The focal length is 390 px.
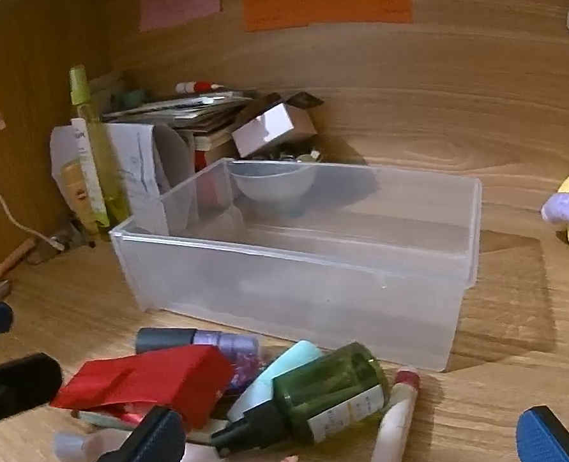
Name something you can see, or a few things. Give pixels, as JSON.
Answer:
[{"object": "clear plastic bin", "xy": [292, 273]}]

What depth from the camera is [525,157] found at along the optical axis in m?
0.376

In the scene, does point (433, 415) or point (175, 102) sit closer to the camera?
point (433, 415)

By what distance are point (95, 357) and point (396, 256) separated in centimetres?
27.2

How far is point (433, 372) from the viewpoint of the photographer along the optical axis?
0.220 metres

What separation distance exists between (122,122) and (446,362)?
0.409m

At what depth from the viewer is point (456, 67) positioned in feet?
1.221

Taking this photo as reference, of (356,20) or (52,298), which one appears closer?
(52,298)

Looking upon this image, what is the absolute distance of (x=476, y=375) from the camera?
211 mm

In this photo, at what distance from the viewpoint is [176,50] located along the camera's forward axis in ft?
1.675

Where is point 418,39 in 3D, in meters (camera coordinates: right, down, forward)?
(0.134, -0.215, 0.378)

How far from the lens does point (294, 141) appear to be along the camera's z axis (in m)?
0.455

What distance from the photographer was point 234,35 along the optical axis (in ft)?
1.534

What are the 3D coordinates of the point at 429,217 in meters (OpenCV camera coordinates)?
(0.127, -0.015, 0.334)

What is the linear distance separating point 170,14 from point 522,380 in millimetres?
590

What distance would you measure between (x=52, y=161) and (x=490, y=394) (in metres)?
0.583

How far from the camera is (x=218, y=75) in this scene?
0.502 metres

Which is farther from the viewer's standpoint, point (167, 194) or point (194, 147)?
point (194, 147)
